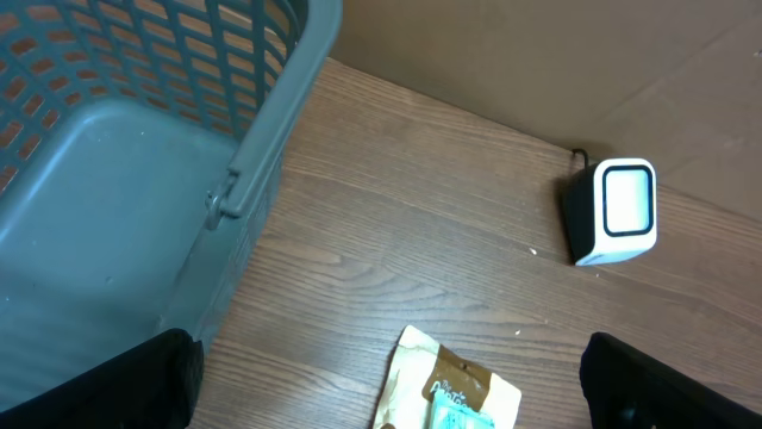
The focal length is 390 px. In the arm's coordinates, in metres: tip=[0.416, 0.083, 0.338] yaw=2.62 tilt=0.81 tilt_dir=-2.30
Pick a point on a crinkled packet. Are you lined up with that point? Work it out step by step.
Crinkled packet: pixel (426, 370)
Going straight down, the gripper lands at: (312, 348)
Error right in the image ≈ 0.123 m
Error up in the image ≈ -0.021 m
Image right, in the arm's axes = (cos(yaw), sin(yaw)) = (cos(2.62), sin(2.62)) = (-0.867, 0.498)
Image up, in the arm's axes = (-sin(yaw), cos(yaw)) = (-0.498, -0.867)
Move = error right × image right + error up × image up = 0.123 × (-0.867, 0.498) + (-0.021) × (-0.498, -0.867) = (-0.096, 0.079) m
Goal = tip + move = (0.416, 0.083) + (-0.096, 0.079) = (0.320, 0.162) m
Length of the move = √((-0.096)² + 0.079²) = 0.124 m
Lined up (within 0.02 m)? 0.124 ≥ 0.02, so no
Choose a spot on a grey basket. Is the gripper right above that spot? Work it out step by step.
Grey basket: pixel (149, 113)
Going straight down, the gripper lands at: (312, 348)
Error right in the image ≈ -0.198 m
Error up in the image ≈ 0.242 m
Image right, in the arm's axes = (cos(yaw), sin(yaw)) = (cos(2.62), sin(2.62)) = (-0.867, 0.498)
Image up, in the arm's axes = (-sin(yaw), cos(yaw)) = (-0.498, -0.867)
Move = error right × image right + error up × image up = -0.198 × (-0.867, 0.498) + 0.242 × (-0.498, -0.867) = (0.051, -0.308) m
Goal = tip + move = (0.416, 0.083) + (0.051, -0.308) = (0.467, -0.225) m
Length of the move = √(0.051² + (-0.308)²) = 0.312 m
Lined up (within 0.02 m)? 0.312 ≥ 0.02, so no
